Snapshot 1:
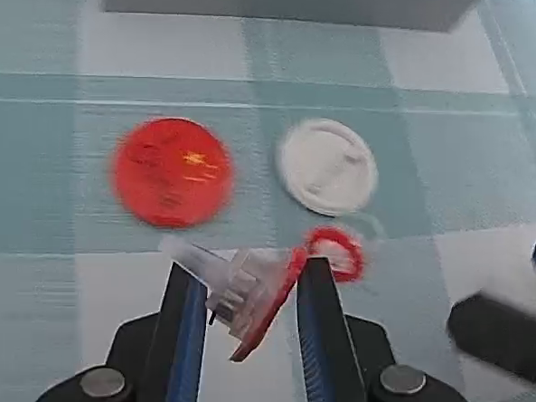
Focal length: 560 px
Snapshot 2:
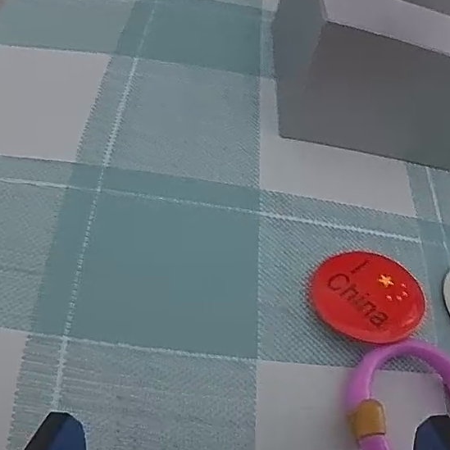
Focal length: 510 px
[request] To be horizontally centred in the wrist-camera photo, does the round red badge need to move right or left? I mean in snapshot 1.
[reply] right
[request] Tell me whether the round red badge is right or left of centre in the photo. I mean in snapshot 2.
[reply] right
